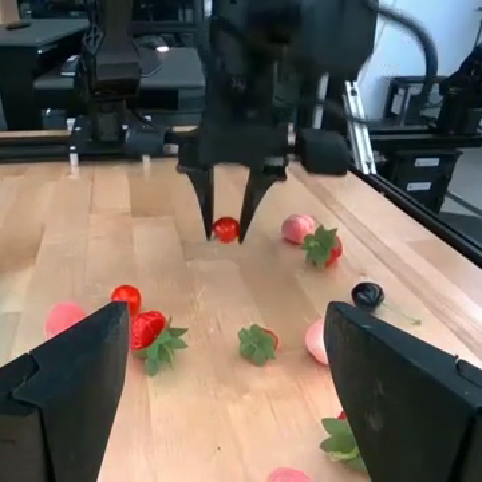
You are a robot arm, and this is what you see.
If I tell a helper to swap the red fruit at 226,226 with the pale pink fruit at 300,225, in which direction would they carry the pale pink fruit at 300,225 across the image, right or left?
Left.
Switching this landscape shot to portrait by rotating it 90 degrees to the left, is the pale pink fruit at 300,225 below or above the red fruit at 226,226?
Above.
